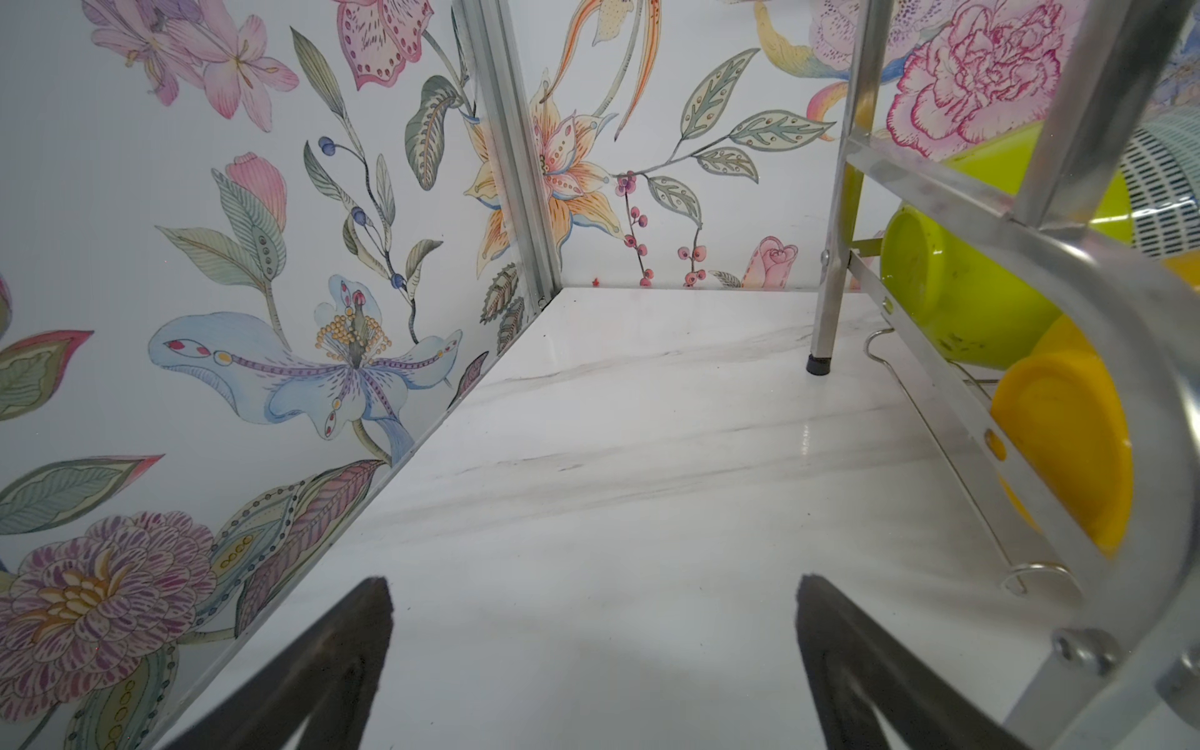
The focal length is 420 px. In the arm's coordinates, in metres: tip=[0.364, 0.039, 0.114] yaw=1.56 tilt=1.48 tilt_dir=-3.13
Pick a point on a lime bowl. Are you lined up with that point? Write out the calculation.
Lime bowl: at (955, 286)
Spot straight below the gripper: below the picture
Offset right in the picture: about 0.166 m
Offset up in the picture: about 0.124 m
Picture right, in the arm's axes = (cos(yaw), sin(yaw)) = (cos(1.56), sin(1.56)) = (0.011, 1.000)
Picture up, in the arm's axes = (-sin(yaw), cos(yaw)) = (-1.000, 0.011)
Move = offset right * picture right + offset up * picture up = 0.166 * (0.011, 1.000) + 0.124 * (-1.000, 0.011) = (-0.122, 0.167) m
Goal = tip + move = (0.364, 0.039) + (-0.122, 0.167) = (0.242, 0.206) m
Distance to move = sqrt((-0.122)^2 + 0.167^2) = 0.207 m
Lined up (within 0.02 m)? 0.207 >= 0.02, so no
